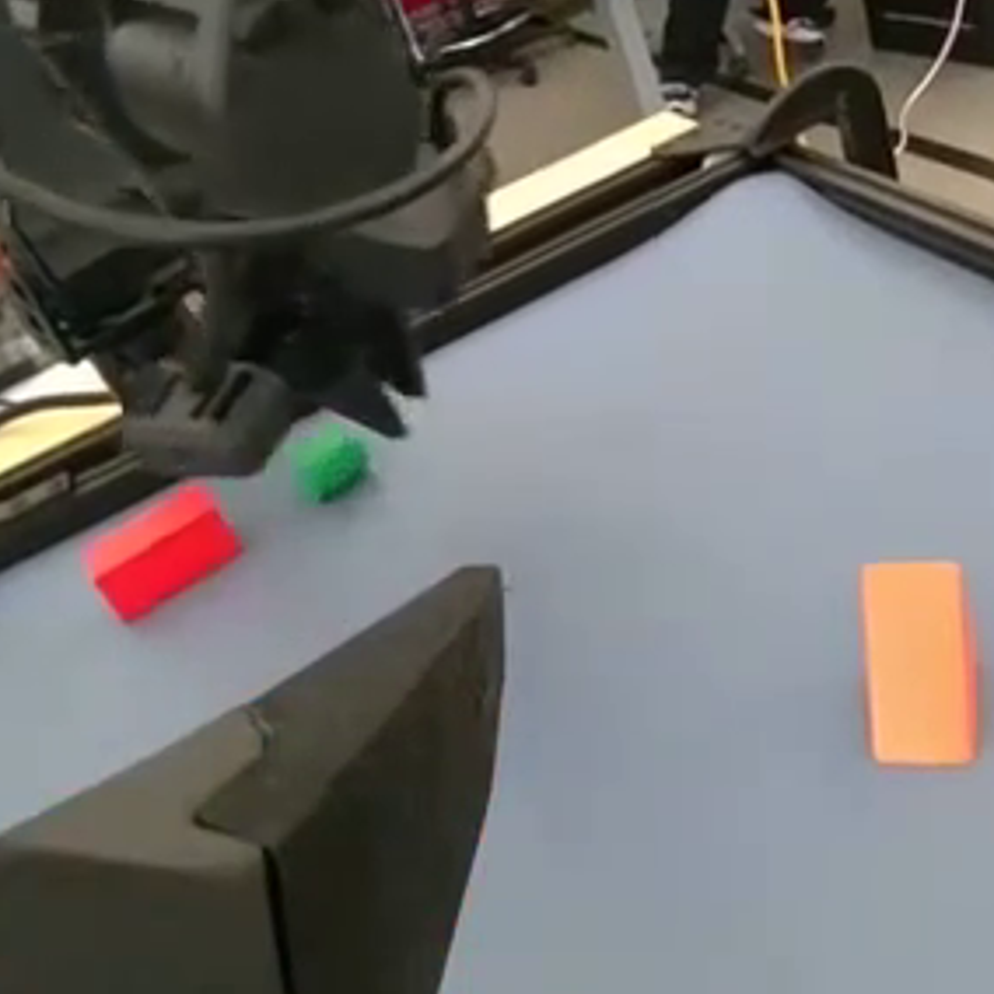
1. The green block at (327, 467) doesn't move. Which way, right or left, does the red block at (166, 551) need to travel in the image to reach it?
Options: right | left
right
2. Is the width of the red block at (166, 551) shorter than 0.02 m?
Options: No | Yes
No
